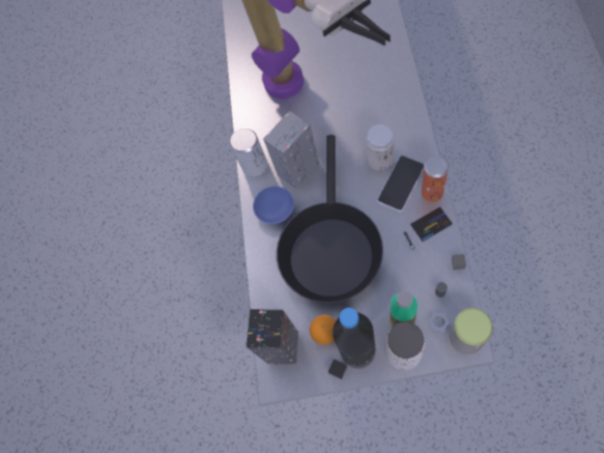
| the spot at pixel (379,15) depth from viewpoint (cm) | 151 |
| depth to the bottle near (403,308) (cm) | 102 |
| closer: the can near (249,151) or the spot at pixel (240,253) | can near (249,151) |
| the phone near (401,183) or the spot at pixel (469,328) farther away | phone near (401,183) |
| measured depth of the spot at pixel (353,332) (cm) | 92 |
